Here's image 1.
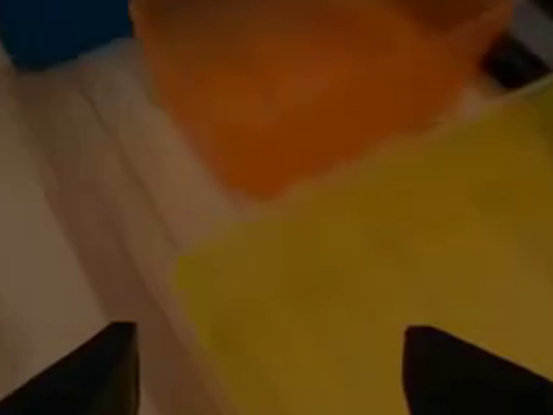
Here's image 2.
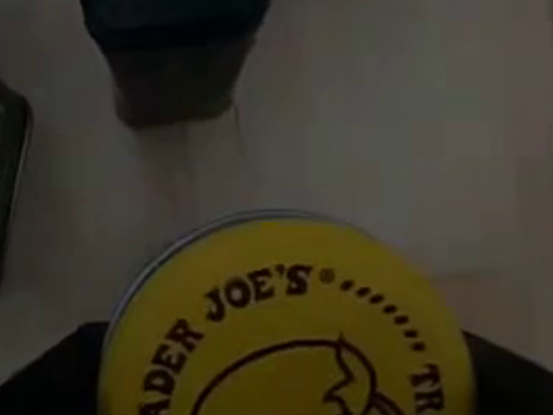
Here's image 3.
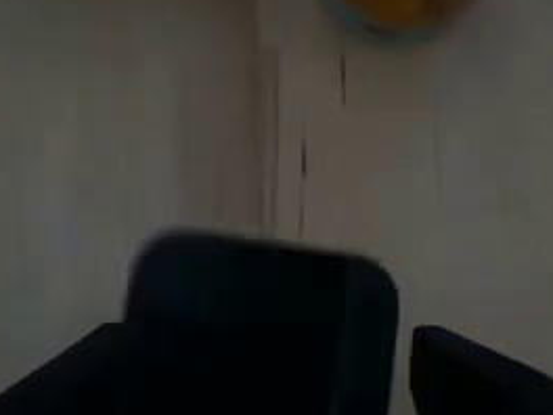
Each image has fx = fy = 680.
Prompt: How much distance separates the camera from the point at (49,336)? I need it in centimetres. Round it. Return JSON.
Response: {"result_cm": 15}

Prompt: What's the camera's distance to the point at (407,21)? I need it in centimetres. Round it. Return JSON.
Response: {"result_cm": 16}

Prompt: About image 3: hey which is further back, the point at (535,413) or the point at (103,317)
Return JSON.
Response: {"result": "point at (103,317)"}

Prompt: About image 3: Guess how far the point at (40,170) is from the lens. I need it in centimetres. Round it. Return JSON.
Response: {"result_cm": 16}

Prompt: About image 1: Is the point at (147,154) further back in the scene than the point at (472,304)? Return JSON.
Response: {"result": true}

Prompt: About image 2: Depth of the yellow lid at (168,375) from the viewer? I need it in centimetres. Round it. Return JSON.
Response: {"result_cm": 8}

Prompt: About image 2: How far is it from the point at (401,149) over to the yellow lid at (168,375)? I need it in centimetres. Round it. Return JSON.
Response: {"result_cm": 14}

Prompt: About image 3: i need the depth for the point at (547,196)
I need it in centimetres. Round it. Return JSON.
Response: {"result_cm": 17}

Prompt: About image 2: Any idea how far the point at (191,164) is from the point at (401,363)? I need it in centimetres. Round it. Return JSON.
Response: {"result_cm": 12}

